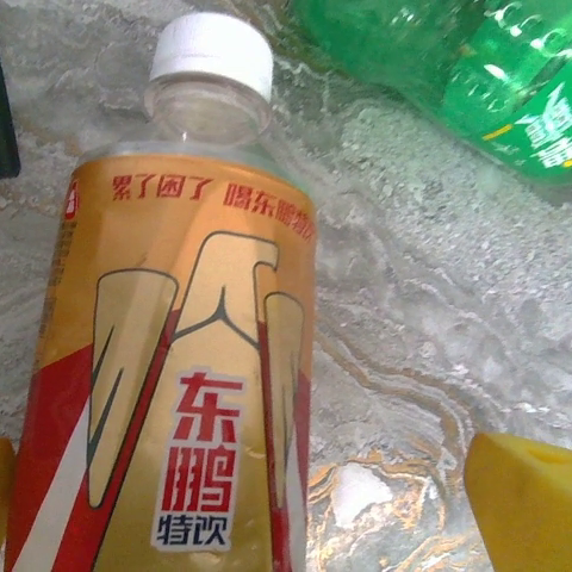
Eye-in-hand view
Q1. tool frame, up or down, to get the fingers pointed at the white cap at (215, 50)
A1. up

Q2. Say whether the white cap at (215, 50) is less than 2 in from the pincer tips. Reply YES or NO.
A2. NO

